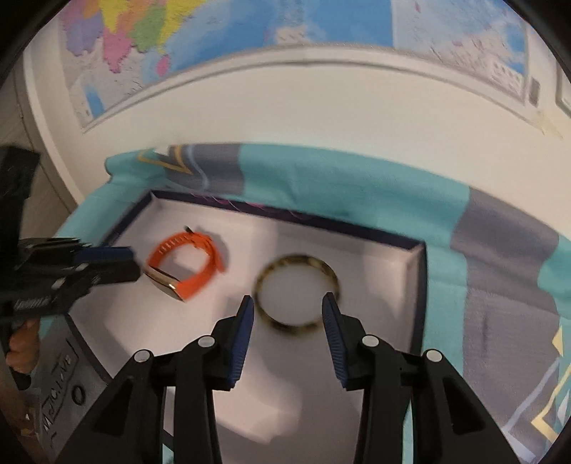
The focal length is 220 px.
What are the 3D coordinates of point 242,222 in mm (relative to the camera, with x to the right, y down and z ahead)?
(-41, -23, 199)

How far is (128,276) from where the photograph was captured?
12.8cm

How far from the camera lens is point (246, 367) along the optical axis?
0.416ft

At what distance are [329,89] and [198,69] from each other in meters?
0.160

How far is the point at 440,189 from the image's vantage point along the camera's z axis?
167 mm

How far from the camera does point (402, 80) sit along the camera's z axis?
127 mm

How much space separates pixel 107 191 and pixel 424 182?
1.769 feet

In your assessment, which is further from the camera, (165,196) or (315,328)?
(165,196)

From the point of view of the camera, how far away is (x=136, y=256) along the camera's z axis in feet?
0.640

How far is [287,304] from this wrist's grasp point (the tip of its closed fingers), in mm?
23

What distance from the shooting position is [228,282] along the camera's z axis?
0.554 feet

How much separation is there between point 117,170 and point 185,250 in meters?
0.382

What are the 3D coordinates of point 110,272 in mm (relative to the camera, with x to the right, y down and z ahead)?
(-121, 18, 114)

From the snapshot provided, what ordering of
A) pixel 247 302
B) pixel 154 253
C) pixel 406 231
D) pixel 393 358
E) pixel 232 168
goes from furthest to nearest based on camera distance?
pixel 232 168, pixel 406 231, pixel 154 253, pixel 247 302, pixel 393 358

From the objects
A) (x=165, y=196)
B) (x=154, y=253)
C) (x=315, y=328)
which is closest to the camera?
(x=315, y=328)

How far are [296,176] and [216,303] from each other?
150 millimetres

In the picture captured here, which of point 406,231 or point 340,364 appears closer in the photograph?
point 340,364

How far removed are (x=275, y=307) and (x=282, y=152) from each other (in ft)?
0.526

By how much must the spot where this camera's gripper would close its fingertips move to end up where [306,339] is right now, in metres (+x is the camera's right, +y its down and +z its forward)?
(0.012, 0.024, 0.006)

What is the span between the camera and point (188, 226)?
21.6cm

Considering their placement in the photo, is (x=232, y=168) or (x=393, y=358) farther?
(x=232, y=168)

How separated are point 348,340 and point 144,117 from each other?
41.5 centimetres

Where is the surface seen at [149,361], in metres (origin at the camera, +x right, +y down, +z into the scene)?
(-0.051, 0.042, 0.061)

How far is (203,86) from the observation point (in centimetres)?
19.8

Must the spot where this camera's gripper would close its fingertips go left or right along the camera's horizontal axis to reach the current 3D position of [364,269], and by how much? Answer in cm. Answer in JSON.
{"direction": "right", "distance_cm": 5.9}

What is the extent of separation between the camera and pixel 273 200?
0.848 ft

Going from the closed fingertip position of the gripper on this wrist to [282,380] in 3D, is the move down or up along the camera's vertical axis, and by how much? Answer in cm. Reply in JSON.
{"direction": "down", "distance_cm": 4.7}
